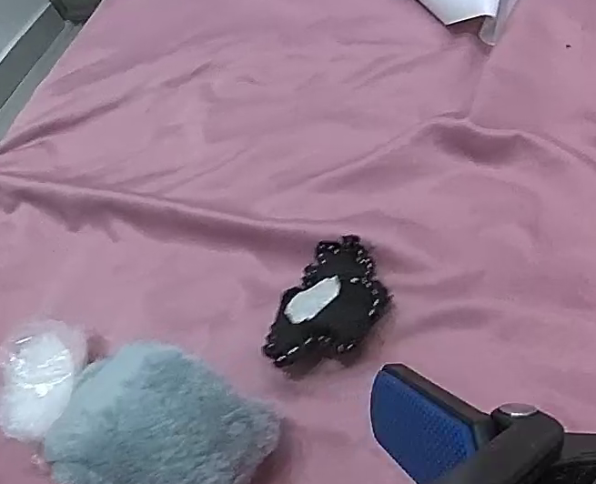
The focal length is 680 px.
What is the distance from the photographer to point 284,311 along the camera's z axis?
11.82 inches

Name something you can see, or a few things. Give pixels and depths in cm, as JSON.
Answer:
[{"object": "furry pouch", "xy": [159, 445], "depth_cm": 22.9}, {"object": "stuffing bag", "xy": [36, 378], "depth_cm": 28.7}]

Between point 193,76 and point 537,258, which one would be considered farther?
point 193,76

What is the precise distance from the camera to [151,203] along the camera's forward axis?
0.381 meters

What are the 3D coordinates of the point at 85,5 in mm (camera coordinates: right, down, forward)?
(-505, -584, 1538)

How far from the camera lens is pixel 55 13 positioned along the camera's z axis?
5.142 ft

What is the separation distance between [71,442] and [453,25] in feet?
1.030

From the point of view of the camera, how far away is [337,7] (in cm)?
44.2

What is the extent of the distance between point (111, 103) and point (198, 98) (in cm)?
7.4

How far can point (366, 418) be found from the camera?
10.63 inches

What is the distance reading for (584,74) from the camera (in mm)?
332

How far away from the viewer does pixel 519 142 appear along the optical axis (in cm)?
31.8

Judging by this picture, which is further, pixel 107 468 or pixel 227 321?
pixel 227 321

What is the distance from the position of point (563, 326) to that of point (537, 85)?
0.139m

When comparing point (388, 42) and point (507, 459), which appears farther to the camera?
point (388, 42)

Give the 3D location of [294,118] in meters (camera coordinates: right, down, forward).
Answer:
(-0.001, -0.072, 0.396)

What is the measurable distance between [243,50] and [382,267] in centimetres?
21.2

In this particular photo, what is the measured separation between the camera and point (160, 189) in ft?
1.307
